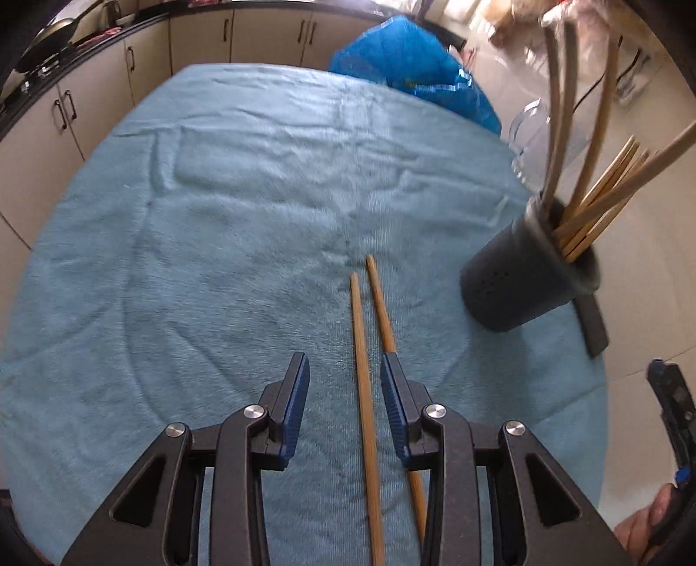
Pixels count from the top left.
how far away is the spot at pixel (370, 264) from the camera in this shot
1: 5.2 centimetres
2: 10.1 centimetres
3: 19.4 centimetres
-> 3
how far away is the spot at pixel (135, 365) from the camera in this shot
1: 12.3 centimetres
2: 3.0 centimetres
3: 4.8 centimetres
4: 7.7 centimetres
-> 1
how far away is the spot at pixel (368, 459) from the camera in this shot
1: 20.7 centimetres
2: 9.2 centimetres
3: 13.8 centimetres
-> 3
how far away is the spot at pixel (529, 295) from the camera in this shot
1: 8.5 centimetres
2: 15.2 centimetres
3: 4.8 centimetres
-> 2
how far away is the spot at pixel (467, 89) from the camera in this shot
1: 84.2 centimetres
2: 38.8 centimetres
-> 2
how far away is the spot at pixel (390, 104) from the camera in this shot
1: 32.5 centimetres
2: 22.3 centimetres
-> 1
